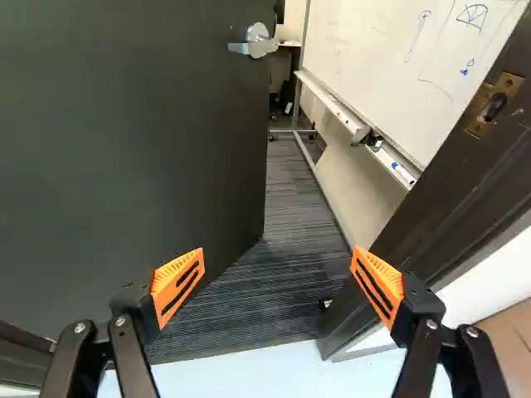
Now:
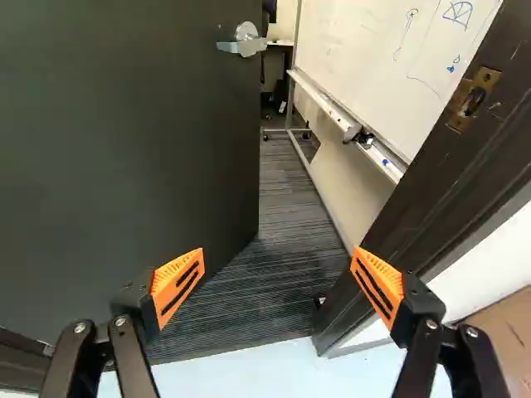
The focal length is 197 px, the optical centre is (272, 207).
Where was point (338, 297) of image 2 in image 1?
[344, 301]
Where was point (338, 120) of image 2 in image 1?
[346, 122]
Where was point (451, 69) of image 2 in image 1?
[465, 72]
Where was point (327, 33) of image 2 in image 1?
[336, 34]
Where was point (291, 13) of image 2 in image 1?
[299, 14]
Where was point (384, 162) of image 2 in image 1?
[393, 165]
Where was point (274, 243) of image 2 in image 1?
[279, 244]
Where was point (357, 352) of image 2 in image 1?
[362, 357]
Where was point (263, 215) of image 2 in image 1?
[268, 216]
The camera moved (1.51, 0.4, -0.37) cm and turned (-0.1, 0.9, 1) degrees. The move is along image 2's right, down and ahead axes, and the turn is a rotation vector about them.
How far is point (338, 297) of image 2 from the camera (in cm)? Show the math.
Match in image 1: (344, 301)
Lens distortion: small
With the camera's turn undone = (344, 301) rotated by (0.1, -0.9, -1) degrees = (342, 299)
Disparity in x = 342 - 338 = 4 px, too small to triangulate
Depth ≈ 68.2 cm
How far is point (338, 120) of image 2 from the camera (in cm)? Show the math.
Match in image 1: (346, 122)
Lens distortion: small
With the camera's turn undone = (346, 122) rotated by (0.1, -0.9, -1) degrees = (341, 121)
Disparity in x = 341 - 338 = 3 px, too small to triangulate
Depth ≈ 103.4 cm
